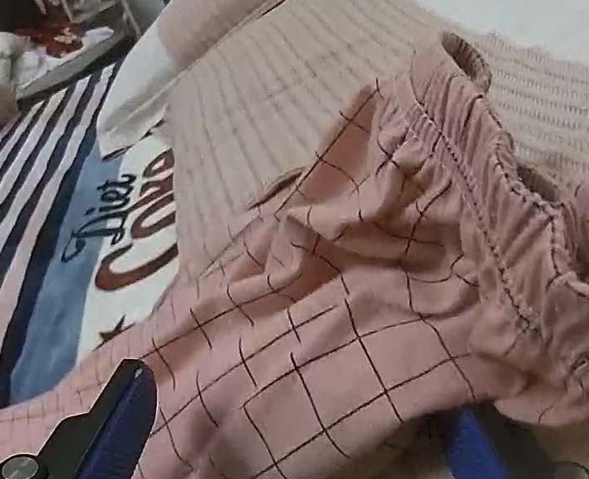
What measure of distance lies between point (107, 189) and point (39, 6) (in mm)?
1664

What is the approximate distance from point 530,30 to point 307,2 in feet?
0.793

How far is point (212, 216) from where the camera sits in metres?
0.311

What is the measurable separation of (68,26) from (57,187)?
155.9 centimetres

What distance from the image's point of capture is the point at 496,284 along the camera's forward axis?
98 millimetres

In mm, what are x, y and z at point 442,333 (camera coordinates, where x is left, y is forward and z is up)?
(-32, 104, -20)

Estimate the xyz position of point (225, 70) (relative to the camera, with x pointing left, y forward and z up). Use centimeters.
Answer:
(6.4, 45.2, 15.6)

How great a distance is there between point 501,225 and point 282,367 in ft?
0.193

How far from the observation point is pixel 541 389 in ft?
0.287

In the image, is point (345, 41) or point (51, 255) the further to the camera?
point (51, 255)

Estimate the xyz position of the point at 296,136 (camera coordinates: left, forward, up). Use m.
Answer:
(-0.001, 0.320, 0.066)

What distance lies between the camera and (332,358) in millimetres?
113

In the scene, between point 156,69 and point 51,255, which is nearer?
point 51,255

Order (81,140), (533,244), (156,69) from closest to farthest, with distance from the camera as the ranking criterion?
(533,244) → (156,69) → (81,140)

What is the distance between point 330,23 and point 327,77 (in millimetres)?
90

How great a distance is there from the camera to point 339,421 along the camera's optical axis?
10.7 cm

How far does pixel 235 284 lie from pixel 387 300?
1.87 inches

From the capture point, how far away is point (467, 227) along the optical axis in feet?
0.346

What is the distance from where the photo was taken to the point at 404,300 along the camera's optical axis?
11.3 cm

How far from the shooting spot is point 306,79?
0.368 meters

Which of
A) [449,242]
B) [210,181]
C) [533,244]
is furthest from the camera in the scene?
[210,181]

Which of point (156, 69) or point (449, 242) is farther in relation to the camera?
point (156, 69)

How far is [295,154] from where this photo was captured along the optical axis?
30.5 cm
